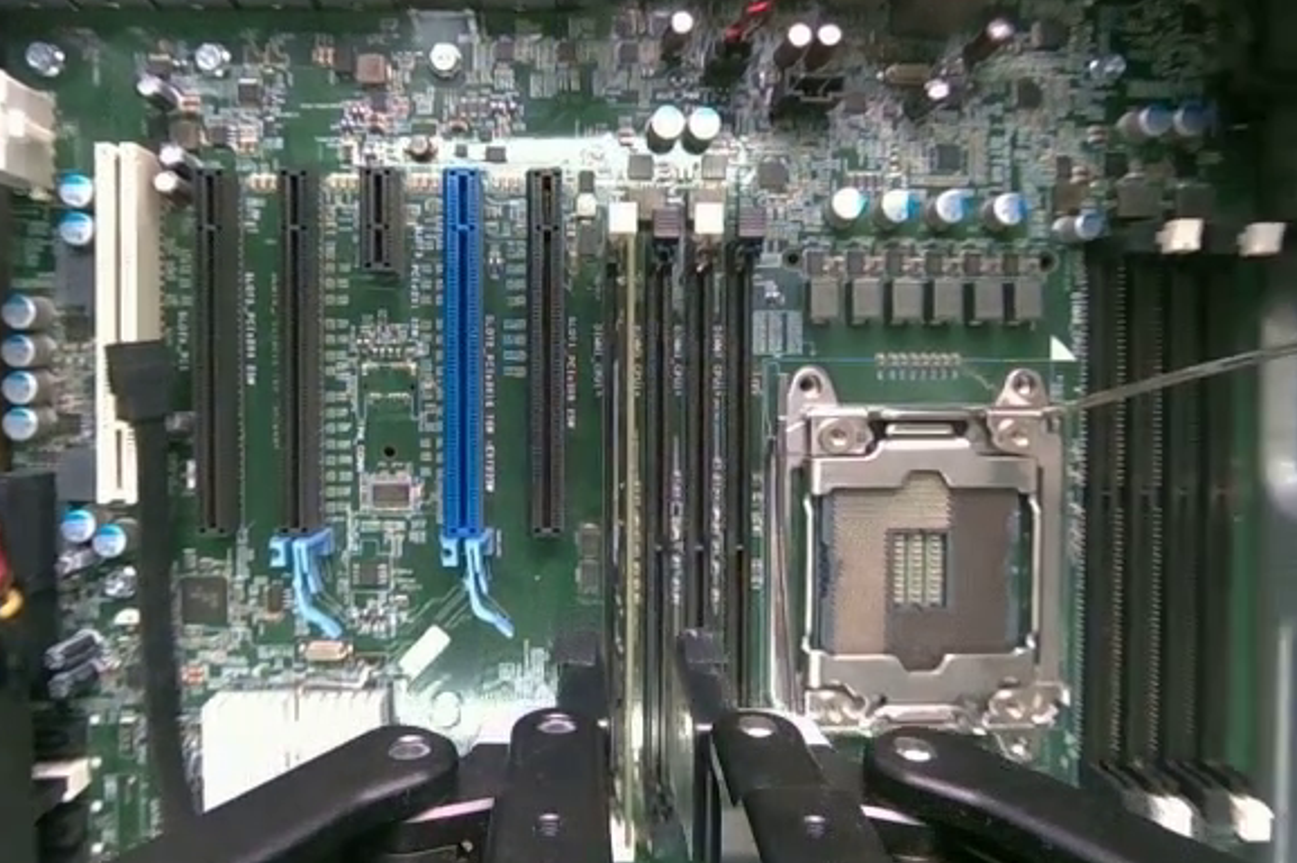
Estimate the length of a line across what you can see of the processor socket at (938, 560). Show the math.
Physical span ≈ 7.5 cm
Edge pixels: (774, 560), (1062, 560)
Span in the image = 1062 - 774 = 288 px
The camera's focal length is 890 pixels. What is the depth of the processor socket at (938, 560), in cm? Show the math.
Depth = focal length · physical span / span in the image = 890 · 7.5 / 288 = 23.2 cm
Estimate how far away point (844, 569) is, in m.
0.224
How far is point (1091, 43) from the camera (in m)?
0.228
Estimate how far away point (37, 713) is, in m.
0.221
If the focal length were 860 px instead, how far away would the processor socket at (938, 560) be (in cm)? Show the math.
Depth = focal length · physical span / span in the image = 860 · 7.5 / 288 = 22.4 cm
